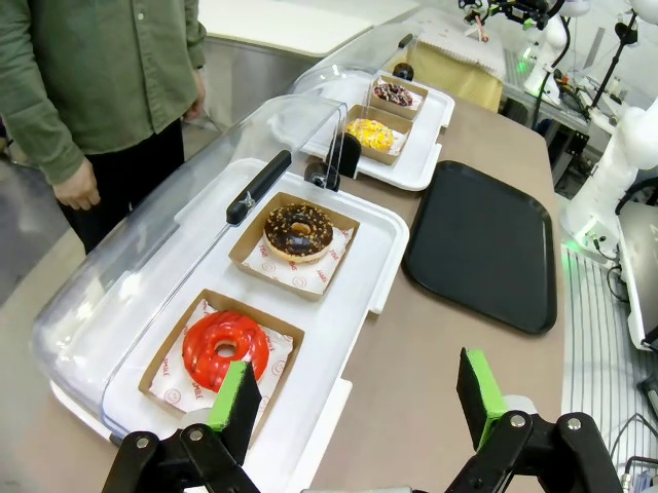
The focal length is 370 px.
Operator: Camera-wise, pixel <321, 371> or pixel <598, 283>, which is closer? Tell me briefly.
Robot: Of the two, pixel <321, 371> and pixel <598, 283>, the one nearest the camera is pixel <321, 371>.
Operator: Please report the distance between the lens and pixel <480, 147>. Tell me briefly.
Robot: The depth of pixel <480, 147> is 0.809 meters.
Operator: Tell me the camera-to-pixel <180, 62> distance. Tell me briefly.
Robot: The z-distance from the camera to pixel <180, 62> is 0.562 meters.
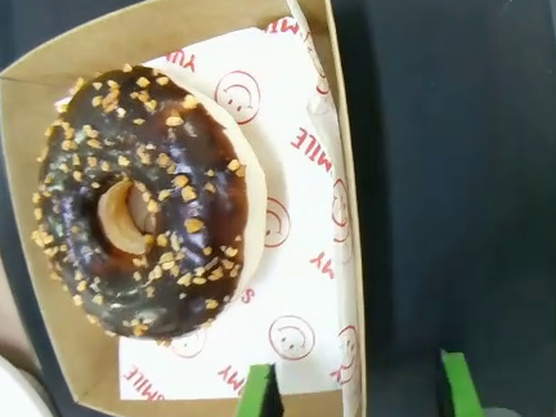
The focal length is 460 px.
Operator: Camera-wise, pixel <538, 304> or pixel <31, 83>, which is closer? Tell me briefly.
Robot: Of the two, pixel <538, 304> and pixel <31, 83>, the one nearest the camera is pixel <538, 304>.
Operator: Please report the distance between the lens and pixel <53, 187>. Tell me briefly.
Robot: The depth of pixel <53, 187> is 0.149 meters.
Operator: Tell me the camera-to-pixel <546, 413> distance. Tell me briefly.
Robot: The z-distance from the camera to pixel <546, 413> is 0.143 meters.
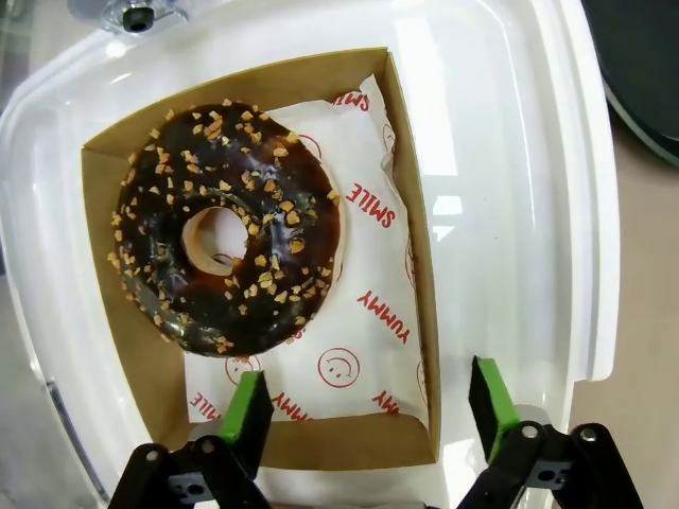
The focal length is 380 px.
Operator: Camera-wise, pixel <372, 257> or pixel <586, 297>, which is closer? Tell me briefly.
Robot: Of the two, pixel <372, 257> and pixel <586, 297>, the one nearest the camera is pixel <586, 297>.
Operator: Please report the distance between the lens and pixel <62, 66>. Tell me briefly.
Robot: The depth of pixel <62, 66> is 0.129 meters.
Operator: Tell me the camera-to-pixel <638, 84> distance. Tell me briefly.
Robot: The z-distance from the camera to pixel <638, 84> is 0.114 meters.
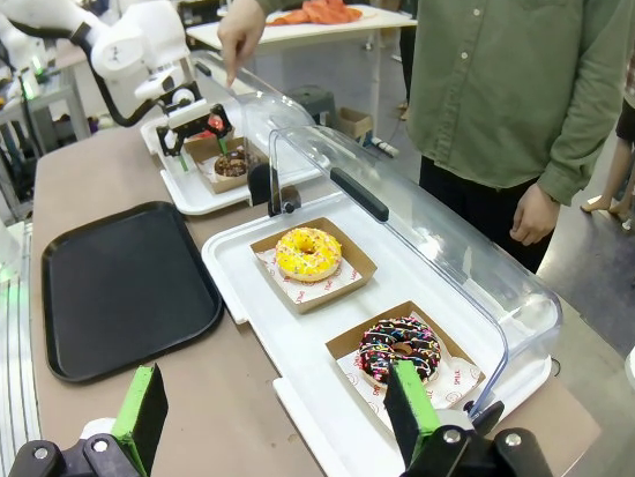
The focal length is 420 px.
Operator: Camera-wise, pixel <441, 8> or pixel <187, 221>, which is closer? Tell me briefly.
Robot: Of the two, pixel <441, 8> and pixel <187, 221>, the one nearest the camera is pixel <441, 8>.
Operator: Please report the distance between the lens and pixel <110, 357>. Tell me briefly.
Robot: The depth of pixel <110, 357> is 0.478 meters.
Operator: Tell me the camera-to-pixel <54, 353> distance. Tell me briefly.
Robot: The z-distance from the camera to pixel <54, 353> is 0.481 meters.
